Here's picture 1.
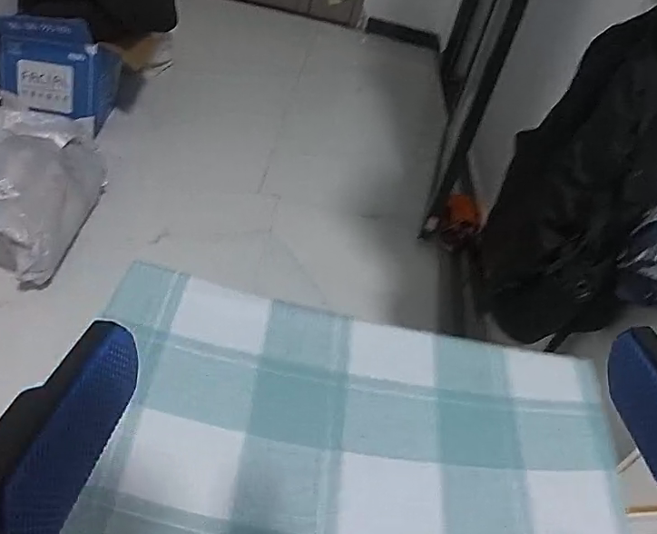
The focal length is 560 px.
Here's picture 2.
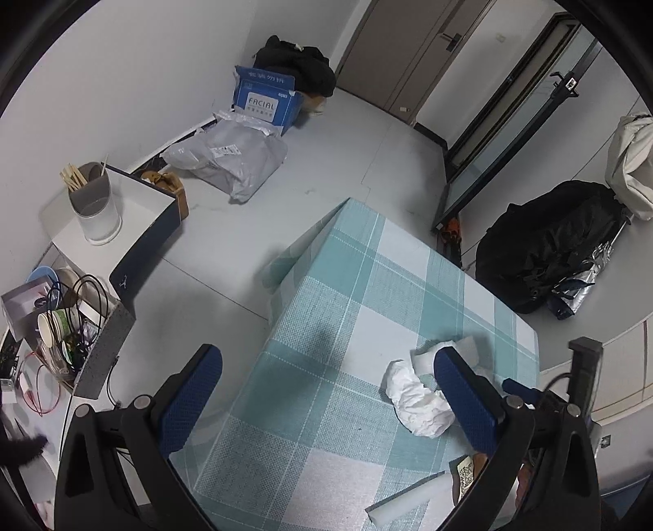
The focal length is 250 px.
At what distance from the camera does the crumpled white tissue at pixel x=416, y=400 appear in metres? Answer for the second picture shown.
0.207
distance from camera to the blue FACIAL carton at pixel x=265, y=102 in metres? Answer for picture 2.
0.915
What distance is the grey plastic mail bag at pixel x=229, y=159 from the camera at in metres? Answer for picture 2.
0.689
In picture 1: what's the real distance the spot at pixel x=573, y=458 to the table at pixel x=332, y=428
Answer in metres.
0.203
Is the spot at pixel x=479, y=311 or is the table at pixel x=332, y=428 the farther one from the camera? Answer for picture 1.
spot at pixel x=479, y=311
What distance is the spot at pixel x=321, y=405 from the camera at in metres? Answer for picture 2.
0.189
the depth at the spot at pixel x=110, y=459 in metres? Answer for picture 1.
0.349
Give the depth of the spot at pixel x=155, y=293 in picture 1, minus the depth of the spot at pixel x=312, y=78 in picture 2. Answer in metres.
-0.341
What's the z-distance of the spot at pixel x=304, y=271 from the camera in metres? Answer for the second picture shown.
0.258
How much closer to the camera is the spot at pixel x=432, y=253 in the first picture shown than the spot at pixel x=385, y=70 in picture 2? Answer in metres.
0.327
